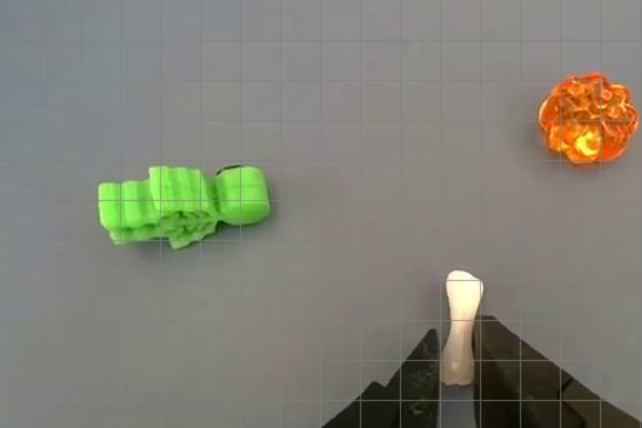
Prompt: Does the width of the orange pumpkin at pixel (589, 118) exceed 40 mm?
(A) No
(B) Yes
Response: A

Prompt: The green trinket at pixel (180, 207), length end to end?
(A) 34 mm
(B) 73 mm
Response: A

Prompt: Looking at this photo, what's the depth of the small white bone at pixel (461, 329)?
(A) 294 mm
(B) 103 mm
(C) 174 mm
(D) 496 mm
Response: B

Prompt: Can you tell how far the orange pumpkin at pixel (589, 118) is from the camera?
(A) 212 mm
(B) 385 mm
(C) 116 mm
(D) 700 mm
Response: C

